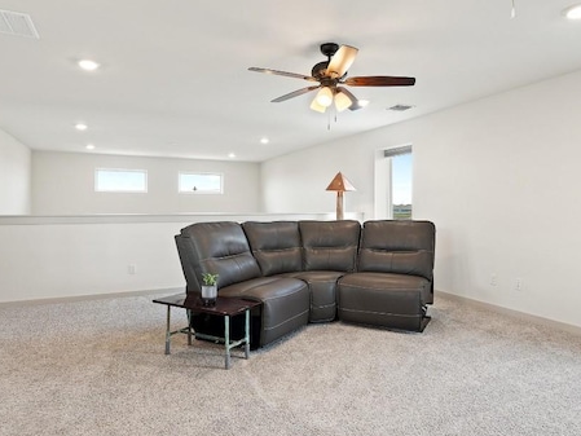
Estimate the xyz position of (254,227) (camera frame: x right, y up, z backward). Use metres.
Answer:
(-0.38, -0.09, -4.42)

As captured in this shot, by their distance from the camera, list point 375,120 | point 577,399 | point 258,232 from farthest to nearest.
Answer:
point 375,120 → point 258,232 → point 577,399

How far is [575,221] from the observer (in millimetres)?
3709

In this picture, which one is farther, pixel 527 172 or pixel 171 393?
pixel 527 172

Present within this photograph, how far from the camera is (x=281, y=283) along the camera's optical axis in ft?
12.1

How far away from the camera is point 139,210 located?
965cm

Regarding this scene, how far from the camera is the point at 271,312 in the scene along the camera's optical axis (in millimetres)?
3358

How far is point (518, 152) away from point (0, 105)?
596 centimetres

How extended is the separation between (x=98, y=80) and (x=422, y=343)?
3.89m

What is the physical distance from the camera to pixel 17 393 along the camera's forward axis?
2617 mm

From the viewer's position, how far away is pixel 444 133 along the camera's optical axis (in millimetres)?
5142

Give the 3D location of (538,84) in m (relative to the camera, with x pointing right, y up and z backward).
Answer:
(2.48, 1.33, -3.99)

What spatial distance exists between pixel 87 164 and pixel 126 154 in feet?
2.71

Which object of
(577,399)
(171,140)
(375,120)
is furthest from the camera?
(171,140)

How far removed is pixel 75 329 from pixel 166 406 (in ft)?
6.65

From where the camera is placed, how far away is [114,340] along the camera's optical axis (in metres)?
3.62

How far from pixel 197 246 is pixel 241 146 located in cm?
491

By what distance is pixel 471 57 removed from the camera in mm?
3370

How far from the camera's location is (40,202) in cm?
882

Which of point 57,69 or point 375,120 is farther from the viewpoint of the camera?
point 375,120

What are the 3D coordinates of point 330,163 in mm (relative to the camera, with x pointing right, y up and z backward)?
(740, 1005, -7512)

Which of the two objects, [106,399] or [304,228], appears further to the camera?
[304,228]

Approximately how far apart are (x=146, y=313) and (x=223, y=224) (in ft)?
4.53
